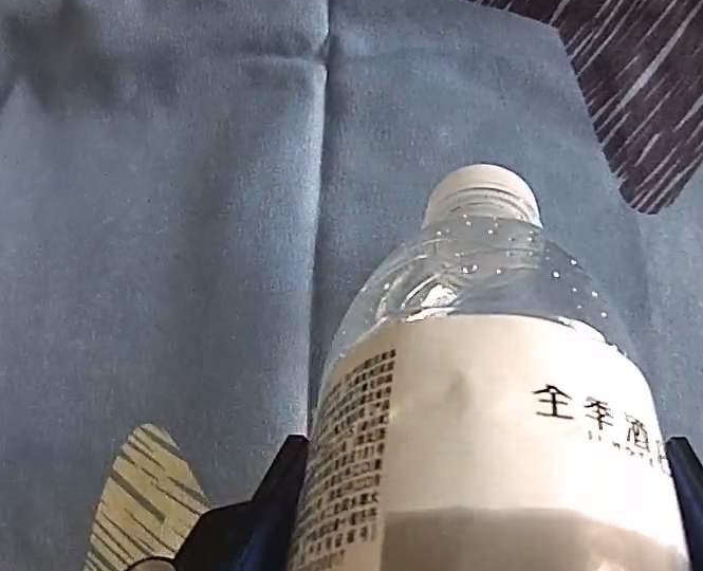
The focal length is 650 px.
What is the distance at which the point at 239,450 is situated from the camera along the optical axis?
193mm

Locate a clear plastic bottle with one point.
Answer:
[481, 550]

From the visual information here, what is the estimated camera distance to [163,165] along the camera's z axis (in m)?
0.233

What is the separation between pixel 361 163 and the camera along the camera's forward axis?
22.0 cm

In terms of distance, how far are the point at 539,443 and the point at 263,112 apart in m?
0.183

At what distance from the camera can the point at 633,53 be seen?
21.8cm

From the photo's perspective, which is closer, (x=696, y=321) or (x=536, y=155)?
(x=696, y=321)

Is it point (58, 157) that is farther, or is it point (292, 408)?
point (58, 157)

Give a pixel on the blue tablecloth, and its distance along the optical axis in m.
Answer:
[122, 190], 0.233 m

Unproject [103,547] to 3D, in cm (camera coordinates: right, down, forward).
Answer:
(-8.3, 8.2, 18.8)

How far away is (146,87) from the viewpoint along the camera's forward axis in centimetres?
24.4

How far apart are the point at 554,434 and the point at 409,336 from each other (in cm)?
2.9

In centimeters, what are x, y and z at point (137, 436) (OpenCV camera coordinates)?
(-7.0, 4.7, 19.9)

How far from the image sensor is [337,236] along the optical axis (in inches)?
8.38

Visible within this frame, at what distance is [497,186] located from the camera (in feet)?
0.472

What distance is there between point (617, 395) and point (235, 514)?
0.201ft

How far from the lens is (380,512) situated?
81 mm

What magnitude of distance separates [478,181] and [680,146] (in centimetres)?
11.1

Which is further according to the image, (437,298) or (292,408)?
(292,408)
